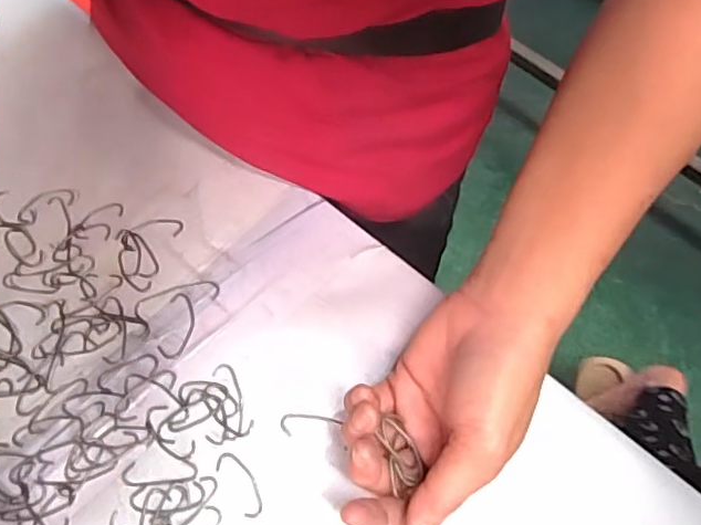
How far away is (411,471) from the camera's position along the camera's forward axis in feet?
1.017

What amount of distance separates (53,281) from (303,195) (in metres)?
0.162

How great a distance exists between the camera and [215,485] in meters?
0.316

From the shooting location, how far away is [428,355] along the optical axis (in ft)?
1.035

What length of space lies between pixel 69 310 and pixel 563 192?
10.86 inches

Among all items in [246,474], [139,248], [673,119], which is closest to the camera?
[673,119]

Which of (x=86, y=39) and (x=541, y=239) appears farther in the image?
(x=86, y=39)

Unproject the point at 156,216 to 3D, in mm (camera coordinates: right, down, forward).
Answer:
(-123, -29, 384)

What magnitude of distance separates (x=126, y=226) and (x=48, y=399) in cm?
11.2

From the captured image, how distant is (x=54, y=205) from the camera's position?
0.380 m

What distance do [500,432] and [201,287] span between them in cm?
18.4

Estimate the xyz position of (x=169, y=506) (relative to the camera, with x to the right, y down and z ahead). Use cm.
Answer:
(-9.0, 12.2, 31.2)

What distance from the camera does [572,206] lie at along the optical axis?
293 mm

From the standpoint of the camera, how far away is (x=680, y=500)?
12.94 inches

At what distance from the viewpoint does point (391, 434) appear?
31.9 centimetres

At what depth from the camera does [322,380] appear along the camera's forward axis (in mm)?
344

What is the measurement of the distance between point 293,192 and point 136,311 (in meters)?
0.122

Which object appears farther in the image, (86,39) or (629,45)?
(86,39)

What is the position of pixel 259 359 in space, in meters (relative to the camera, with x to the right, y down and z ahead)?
(-0.051, 0.054, 0.348)

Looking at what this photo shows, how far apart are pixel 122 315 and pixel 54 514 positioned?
107 millimetres

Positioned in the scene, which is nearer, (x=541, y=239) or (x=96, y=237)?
(x=541, y=239)

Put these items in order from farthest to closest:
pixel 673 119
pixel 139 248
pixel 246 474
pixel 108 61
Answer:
pixel 108 61 > pixel 139 248 > pixel 246 474 > pixel 673 119

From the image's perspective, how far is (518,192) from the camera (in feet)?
1.024
